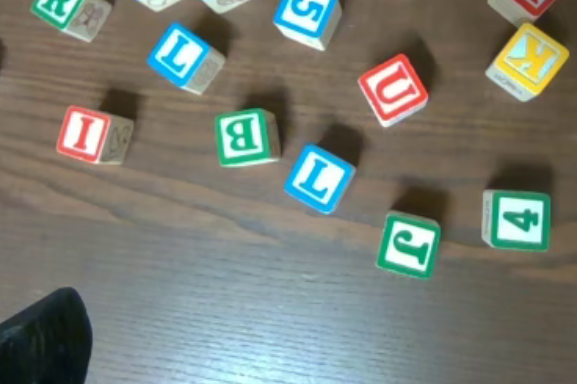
**i need the depth for the yellow-faced cube at (530, 60)
Measure in m.**
0.279m

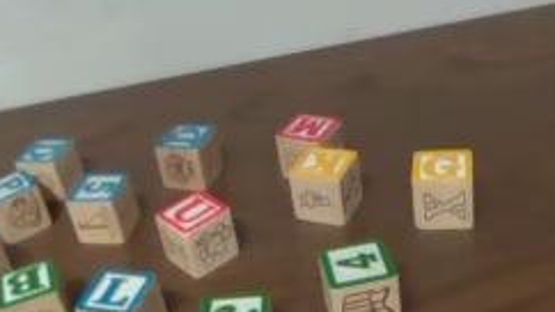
**i need the depth for the yellow-faced cube at (324, 180)
Measure in m.**
0.397m

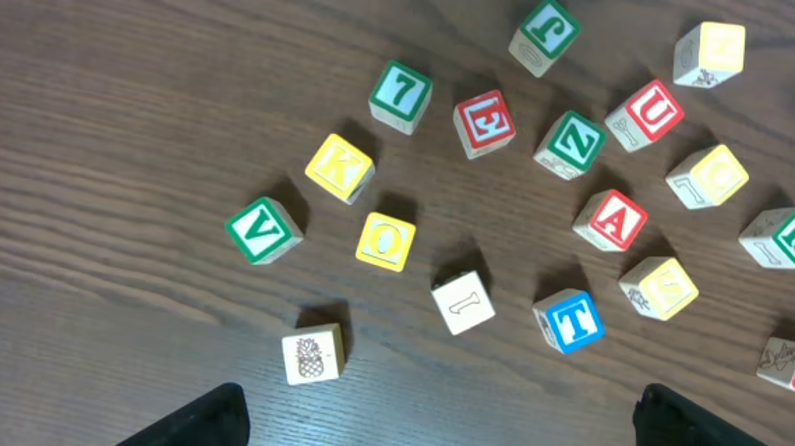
**i need the depth for the yellow block at (668, 290)
Measure in m.**
0.285m

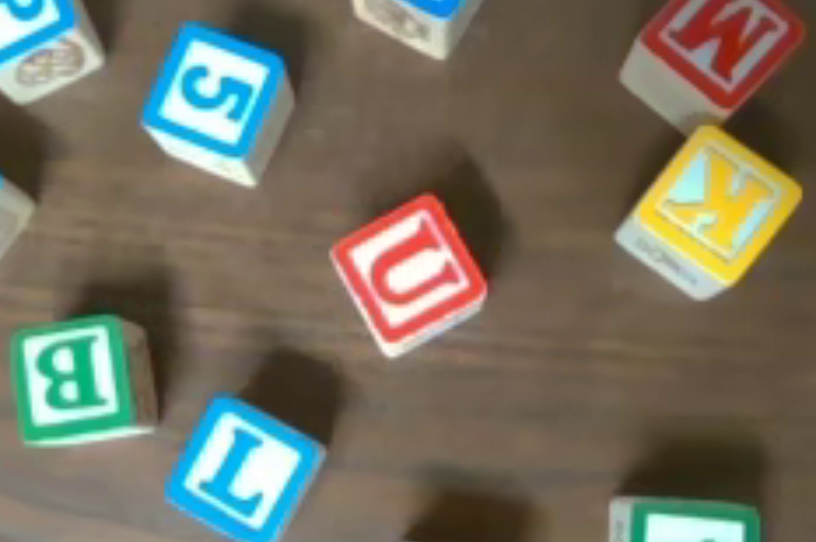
**i need the depth for the red-faced cube at (404, 264)
Measure in m.**
0.288m

